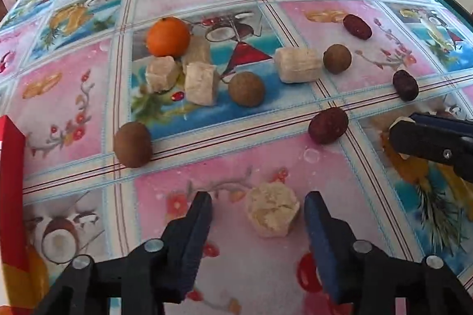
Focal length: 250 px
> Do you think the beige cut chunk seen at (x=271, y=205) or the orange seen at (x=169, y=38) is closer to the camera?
beige cut chunk
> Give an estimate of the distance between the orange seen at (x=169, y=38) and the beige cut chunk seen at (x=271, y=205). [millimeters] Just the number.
133
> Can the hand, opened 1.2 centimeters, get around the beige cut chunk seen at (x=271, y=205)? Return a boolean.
false
